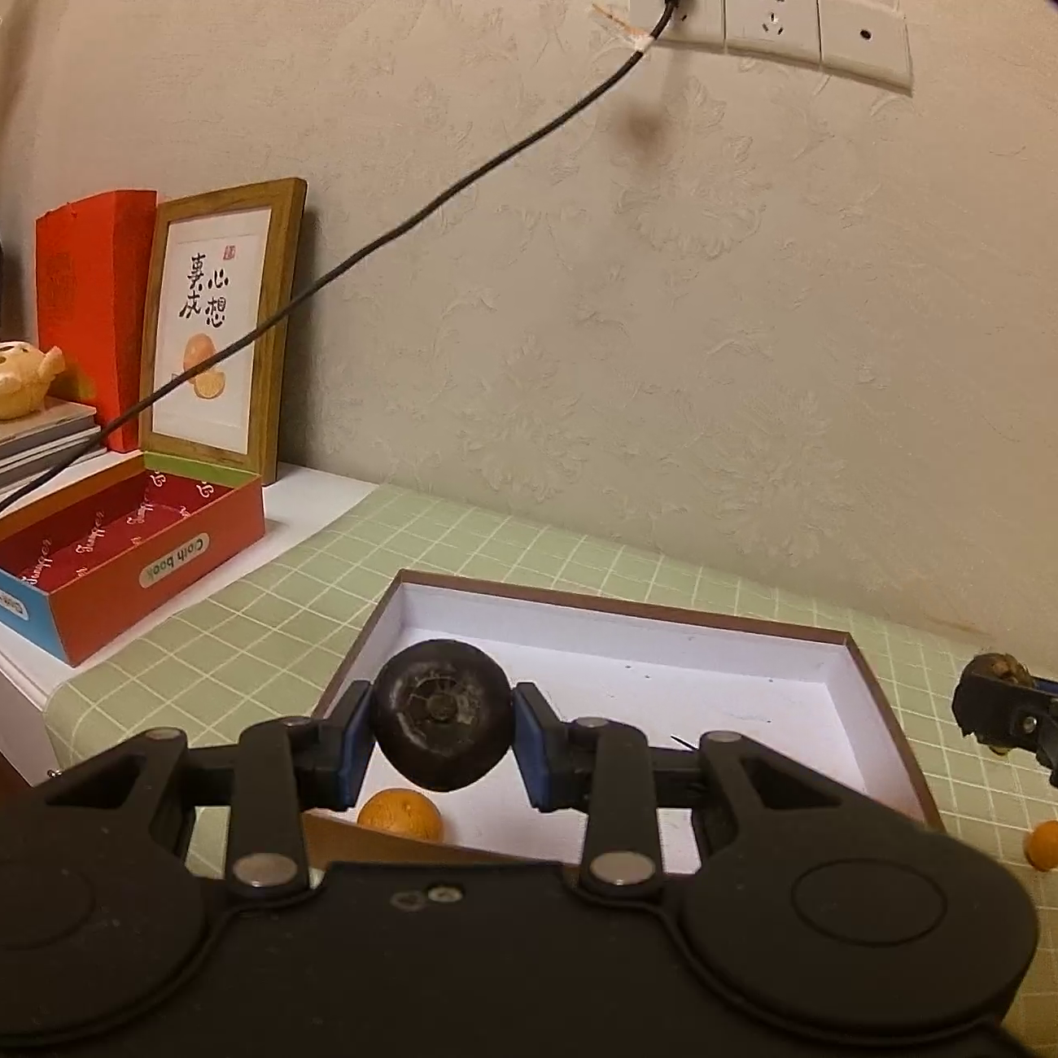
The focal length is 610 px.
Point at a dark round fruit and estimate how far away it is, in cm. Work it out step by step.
Location: (444, 714)
Edge pixels: (442, 640), (442, 791)
Size in the image = 791 - 640 = 151 px
Actual size ~ 3.7 cm
Depth = focal length * actual size / size in the image = 610 * 3.7 / 151 = 14.9 cm
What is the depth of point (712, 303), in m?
0.46
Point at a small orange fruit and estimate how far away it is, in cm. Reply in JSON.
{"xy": [404, 813], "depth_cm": 24.4}
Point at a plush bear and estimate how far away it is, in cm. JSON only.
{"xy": [6, 380], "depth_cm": 62.8}
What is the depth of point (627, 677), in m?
0.38
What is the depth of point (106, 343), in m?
0.68
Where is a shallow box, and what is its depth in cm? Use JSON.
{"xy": [675, 674], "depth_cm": 38.7}
